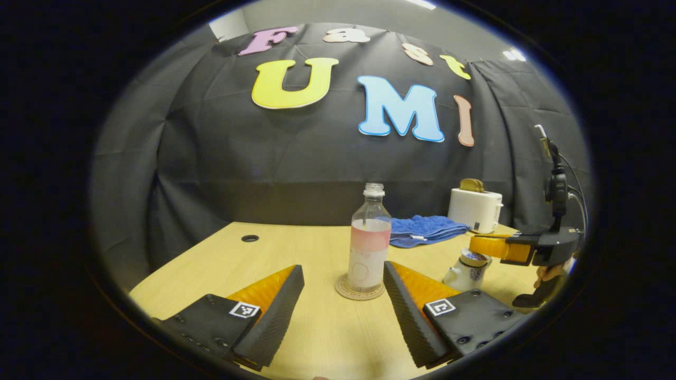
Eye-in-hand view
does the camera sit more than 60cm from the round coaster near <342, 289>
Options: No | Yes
No
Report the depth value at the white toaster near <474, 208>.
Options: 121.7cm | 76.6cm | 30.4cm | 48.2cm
48.2cm
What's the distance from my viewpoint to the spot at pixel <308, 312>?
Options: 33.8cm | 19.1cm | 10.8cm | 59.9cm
19.1cm
